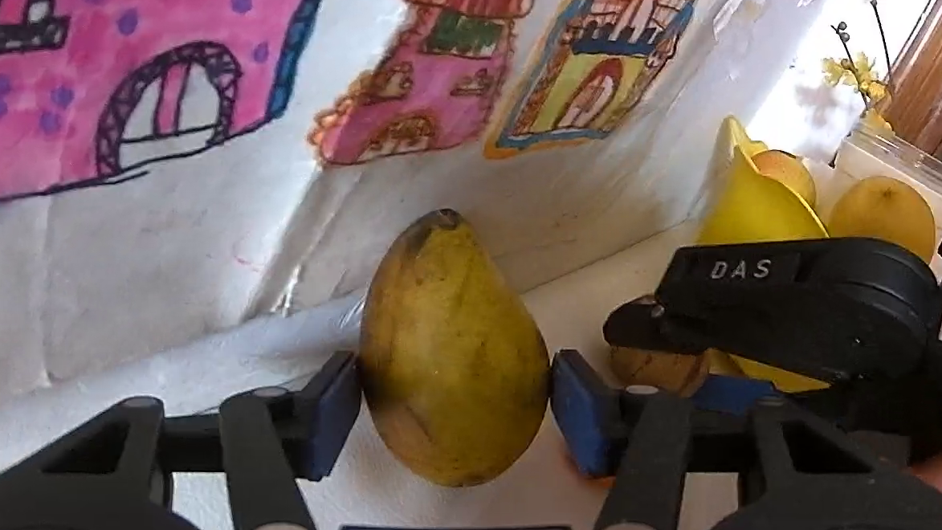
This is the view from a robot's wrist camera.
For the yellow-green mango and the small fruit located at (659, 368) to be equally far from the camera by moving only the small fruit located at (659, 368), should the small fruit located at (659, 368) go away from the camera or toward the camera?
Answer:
toward the camera
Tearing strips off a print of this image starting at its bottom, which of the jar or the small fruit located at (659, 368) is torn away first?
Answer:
the small fruit
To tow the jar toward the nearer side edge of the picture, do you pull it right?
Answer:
yes
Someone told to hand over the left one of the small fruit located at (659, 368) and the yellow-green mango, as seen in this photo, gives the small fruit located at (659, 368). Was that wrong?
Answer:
yes
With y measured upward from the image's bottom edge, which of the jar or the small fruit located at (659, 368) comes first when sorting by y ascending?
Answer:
the small fruit
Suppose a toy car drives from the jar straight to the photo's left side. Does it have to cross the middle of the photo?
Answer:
yes
